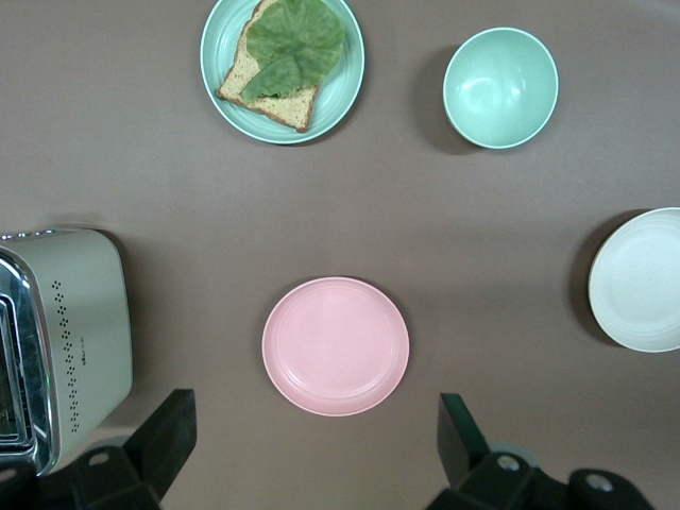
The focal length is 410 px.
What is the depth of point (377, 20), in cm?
50.8
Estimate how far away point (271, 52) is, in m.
0.482
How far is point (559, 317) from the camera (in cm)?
57.1
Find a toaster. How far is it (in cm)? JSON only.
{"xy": [64, 341], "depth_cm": 41.8}
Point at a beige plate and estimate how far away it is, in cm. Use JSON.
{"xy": [643, 283], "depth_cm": 54.5}
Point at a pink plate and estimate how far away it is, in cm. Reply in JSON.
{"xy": [336, 345], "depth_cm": 57.3}
